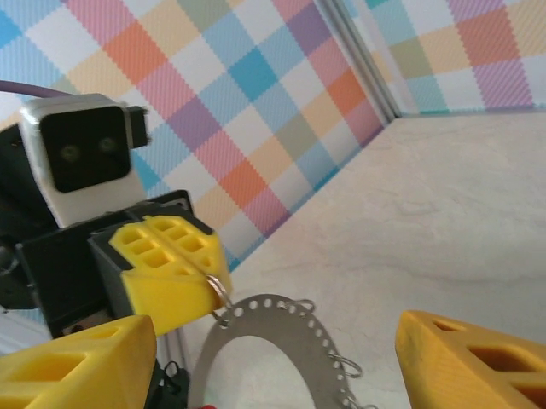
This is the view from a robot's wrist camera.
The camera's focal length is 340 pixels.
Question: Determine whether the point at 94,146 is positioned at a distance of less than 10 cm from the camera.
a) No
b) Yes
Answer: a

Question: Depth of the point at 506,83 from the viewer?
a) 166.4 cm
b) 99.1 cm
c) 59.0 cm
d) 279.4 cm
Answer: c

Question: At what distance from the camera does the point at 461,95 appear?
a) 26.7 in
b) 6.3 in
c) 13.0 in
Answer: a

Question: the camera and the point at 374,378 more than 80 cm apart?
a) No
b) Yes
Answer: a

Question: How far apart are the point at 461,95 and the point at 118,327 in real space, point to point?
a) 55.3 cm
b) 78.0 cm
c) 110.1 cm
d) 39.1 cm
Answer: b

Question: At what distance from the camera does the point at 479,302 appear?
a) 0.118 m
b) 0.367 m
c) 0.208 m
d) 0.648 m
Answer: b

